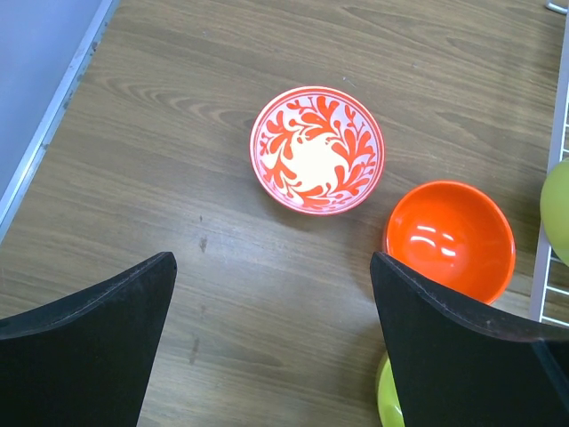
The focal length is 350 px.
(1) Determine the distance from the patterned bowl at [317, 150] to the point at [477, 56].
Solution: 22.8 cm
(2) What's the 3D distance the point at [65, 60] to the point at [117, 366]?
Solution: 36.5 cm
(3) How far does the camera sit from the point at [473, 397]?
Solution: 6.9 cm
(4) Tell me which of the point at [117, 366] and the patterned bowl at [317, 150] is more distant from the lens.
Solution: The patterned bowl at [317, 150]
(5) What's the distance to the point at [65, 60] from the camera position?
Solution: 34.8 cm
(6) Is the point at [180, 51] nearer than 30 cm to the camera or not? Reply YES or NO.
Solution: NO
